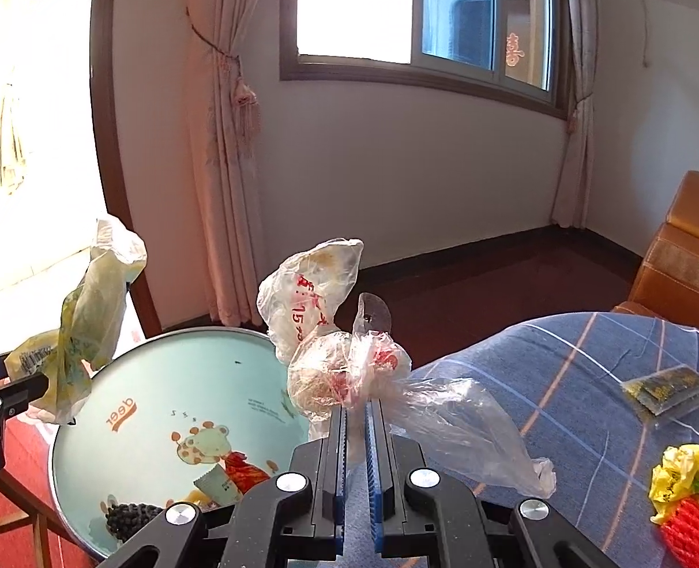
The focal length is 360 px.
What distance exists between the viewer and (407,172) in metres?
1.386

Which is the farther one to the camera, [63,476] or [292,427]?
[292,427]

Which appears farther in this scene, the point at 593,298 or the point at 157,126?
the point at 593,298

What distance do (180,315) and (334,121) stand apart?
0.835 m

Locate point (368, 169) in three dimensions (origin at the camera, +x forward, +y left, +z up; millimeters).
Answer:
(1289, -71, 430)

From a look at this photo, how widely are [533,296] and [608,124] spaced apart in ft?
4.734

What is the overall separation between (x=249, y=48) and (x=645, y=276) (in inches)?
52.40

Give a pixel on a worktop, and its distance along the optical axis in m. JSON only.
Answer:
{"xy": [557, 361], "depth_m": 0.249}

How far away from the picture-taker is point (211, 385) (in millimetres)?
322

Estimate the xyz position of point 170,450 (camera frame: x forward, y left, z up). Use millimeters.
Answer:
(321, 197, -176)

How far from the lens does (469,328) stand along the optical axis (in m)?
1.344

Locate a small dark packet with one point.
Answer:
[664,390]

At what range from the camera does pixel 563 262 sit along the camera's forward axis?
1.954 m

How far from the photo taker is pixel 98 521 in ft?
0.561

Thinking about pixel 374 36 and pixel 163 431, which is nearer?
pixel 163 431

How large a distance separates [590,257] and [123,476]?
2.624m

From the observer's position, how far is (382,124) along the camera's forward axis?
123.1cm

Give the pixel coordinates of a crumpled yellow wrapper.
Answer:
(692, 482)

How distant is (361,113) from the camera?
1.165 m

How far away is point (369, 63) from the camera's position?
3.605 feet
